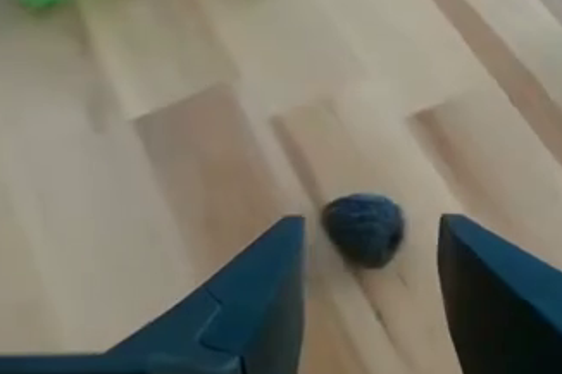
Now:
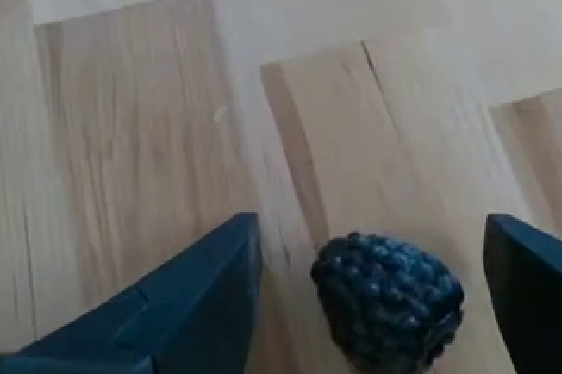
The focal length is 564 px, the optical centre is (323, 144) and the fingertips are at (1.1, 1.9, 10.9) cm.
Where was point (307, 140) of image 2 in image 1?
[304, 155]
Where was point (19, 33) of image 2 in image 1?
[123, 126]
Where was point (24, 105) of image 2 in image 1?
[137, 166]
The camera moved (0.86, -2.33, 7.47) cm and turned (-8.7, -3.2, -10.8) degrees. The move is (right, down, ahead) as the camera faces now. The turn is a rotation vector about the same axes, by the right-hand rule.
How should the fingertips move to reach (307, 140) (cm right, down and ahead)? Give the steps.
In image 1: (304, 155)
Lens distortion: small
With the camera's turn undone = (304, 155) rotated by (8.7, 3.2, 10.8) degrees = (342, 69)
Disparity in y = 69 − 140 = -71 px
Pixels from centre = 69 − 144 = -75 px
Depth = (focal length × move down − pixels from centre × move ahead) / disparity = (564 × (-2.33) − (-75) × 7.47) / (-71) = (-1314.12 − (-560.25)) / (-71) = -753.87 / (-71) = 10.6 cm
Right of the camera = (x − centre x) × depth / focal length = (307 − 323) × 10.6 / 564 = -0.3 cm
Down from the camera = (y − centre y) × depth / focal length = (140 − 144) × 10.6 / 564 = -0.1 cm
Offset = (right, down, depth) − fingertips = (-0.3, -0.1, 10.6) − (1.1, 1.9, 10.9) = (-1.4, -2.0, -0.3) cm
Between the fingers? no
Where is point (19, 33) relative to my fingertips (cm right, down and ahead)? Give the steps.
In image 1: (123, 126)
Lens distortion: small
With the camera's turn undone = (123, 126) rotated by (8.7, 3.2, 10.8) degrees = (169, 6)
Disparity in x = 169 − 19 = 150 px
Pixels from centre = 169 − 323 = -154 px
Depth = (focal length × move right − pixels from centre × move ahead) / disparity = (564 × 0.86 − (-154) × 7.47) / 150 = (485.04 − (-1150.38)) / 150 = 1635.42 / 150 = 10.9 cm
Right of the camera = (x − centre x) × depth / focal length = (19 − 323) × 10.9 / 564 = -5.9 cm
Down from the camera = (y − centre y) × depth / focal length = (33 − 144) × 10.9 / 564 = -2.1 cm
Offset = (right, down, depth) − fingertips = (-5.9, -2.1, 10.9) − (1.1, 1.9, 10.9) = (-7.0, -4.0, 0.0) cm
Between the fingers? no
